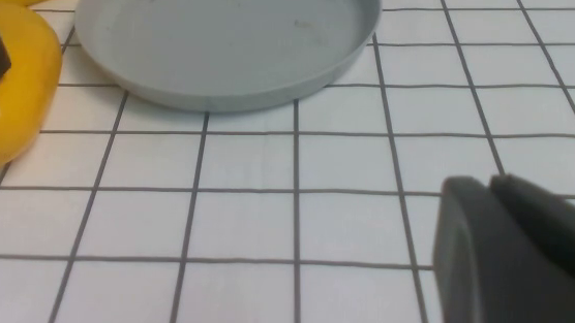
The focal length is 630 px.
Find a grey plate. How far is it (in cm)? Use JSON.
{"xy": [232, 19], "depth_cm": 41.3}
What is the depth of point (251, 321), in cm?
25.0
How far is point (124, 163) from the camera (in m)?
0.32
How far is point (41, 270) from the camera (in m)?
0.27
